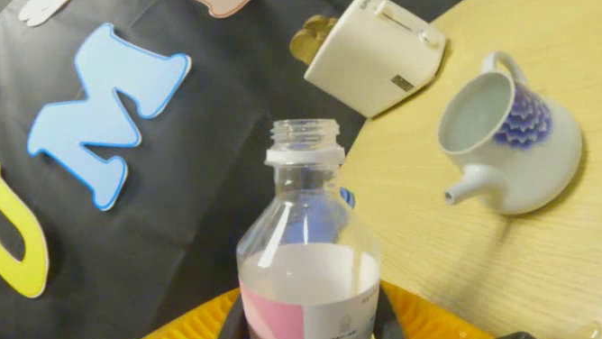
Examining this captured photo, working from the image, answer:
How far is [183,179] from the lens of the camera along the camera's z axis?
51.2 cm

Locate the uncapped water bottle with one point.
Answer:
(308,303)

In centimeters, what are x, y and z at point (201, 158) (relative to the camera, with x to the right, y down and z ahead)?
(-18.9, -2.4, 52.3)

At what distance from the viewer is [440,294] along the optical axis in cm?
17.1

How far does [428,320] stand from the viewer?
9.3 centimetres

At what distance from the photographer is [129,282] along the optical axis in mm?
479

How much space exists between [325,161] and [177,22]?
635 mm

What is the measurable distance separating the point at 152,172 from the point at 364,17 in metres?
0.471

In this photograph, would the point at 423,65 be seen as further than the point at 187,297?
No

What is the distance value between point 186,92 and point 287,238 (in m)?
0.519

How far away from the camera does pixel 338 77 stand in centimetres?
45.0

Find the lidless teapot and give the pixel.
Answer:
(510, 144)

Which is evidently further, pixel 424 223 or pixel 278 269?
pixel 424 223

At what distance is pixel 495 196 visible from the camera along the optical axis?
5.17 inches

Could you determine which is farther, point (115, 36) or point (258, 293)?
point (115, 36)

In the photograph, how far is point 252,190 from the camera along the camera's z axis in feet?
1.773

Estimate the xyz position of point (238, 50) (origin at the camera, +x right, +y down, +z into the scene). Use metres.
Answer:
(-0.134, -0.289, 0.556)

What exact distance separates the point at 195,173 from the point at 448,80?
0.461m

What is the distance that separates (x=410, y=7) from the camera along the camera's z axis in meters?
0.592
